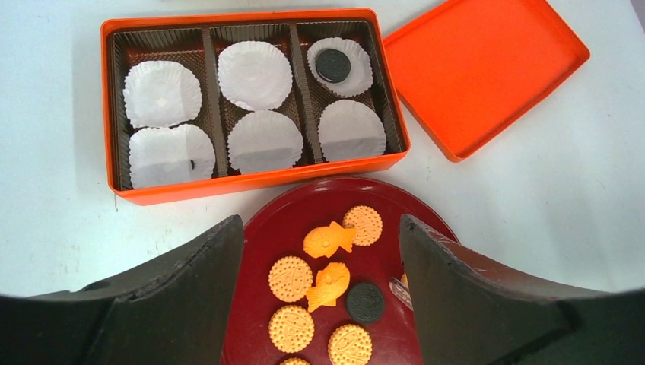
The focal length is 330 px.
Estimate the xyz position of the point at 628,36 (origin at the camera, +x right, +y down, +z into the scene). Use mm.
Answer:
(523, -254, 559)

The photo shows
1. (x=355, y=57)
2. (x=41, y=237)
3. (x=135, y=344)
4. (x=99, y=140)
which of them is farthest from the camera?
(x=355, y=57)

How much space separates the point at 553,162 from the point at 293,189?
384 mm

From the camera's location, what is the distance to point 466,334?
80mm

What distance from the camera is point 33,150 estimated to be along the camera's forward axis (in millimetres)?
362

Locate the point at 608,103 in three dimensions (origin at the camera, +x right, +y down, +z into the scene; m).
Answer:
(0.452, -0.128, 0.516)

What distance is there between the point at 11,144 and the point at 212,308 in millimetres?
408

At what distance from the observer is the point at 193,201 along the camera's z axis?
37.7 cm

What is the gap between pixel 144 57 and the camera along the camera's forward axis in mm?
401

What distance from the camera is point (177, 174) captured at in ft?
1.228

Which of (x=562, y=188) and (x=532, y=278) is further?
(x=562, y=188)

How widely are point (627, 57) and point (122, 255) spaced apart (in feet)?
2.660

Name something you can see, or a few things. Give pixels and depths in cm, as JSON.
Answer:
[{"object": "fish-shaped cookies", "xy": [328, 239], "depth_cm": 37.0}]

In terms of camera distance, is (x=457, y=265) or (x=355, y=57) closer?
(x=457, y=265)

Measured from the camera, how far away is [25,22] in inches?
15.54

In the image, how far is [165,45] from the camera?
39.6 centimetres

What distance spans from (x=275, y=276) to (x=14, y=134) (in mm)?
332

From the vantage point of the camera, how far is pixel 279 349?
343mm
